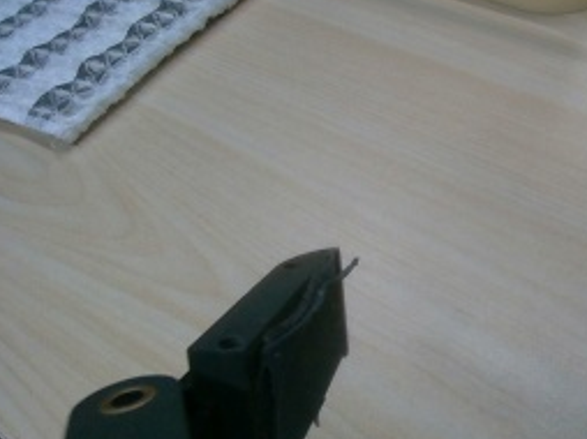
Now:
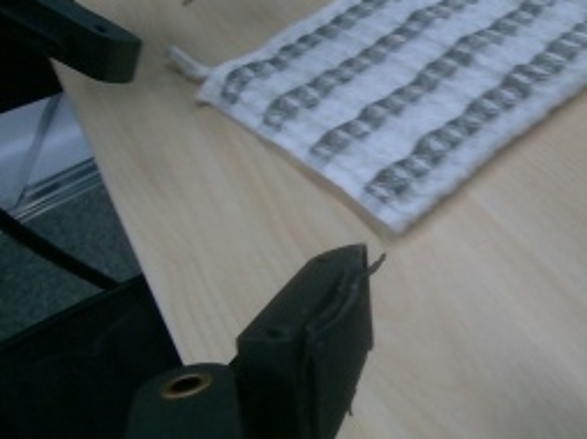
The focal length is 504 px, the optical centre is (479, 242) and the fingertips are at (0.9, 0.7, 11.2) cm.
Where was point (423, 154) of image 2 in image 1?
[86, 76]
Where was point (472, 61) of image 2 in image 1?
out of view
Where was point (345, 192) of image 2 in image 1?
[9, 122]
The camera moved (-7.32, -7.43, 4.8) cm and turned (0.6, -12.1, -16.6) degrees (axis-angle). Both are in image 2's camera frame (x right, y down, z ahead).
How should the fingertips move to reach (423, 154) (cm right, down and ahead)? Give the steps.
In image 1: (86, 76)
Lens distortion: small
Without the rotation = (86, 76) rotated by (-0.6, 12.1, 16.6) degrees = (287, 22)
Parallax in x = 287 - 423 = -136 px
Pixels from centre = 287 - 479 = -192 px
Depth = (focal length * move right - pixels from centre * move ahead) / parallax = (504 * (-7.32) - (-192) * 4.8) / (-136) = (-3689.28 - (-921.6)) / (-136) = -2767.68 / (-136) = 20.4 cm
Right of the camera = (x - centre x) * depth / focal length = (423 - 479) * 20.4 / 504 = -2.3 cm
Down from the camera = (y - centre y) * depth / focal length = (154 - 242) * 20.4 / 504 = -3.6 cm
From the fingertips = (right, down, depth) - fingertips = (-2.3, -3.6, 20.4) - (0.9, 0.7, 11.2) = (-3.2, -4.3, 9.2) cm
Between the fingers? no
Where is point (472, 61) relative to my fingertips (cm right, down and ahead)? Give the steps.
In image 1: out of view, so can't triangulate
Depth: about 22.9 cm
Right of the camera = (x - centre x) * depth / focal length = (472 - 479) * 22.9 / 504 = -0.3 cm
Down from the camera = (y - centre y) * depth / focal length = (61 - 242) * 22.9 / 504 = -8.2 cm
From the fingertips = (right, down, depth) - fingertips = (-0.3, -8.2, 22.9) - (0.9, 0.7, 11.2) = (-1.2, -8.9, 11.7) cm
Between the fingers? no
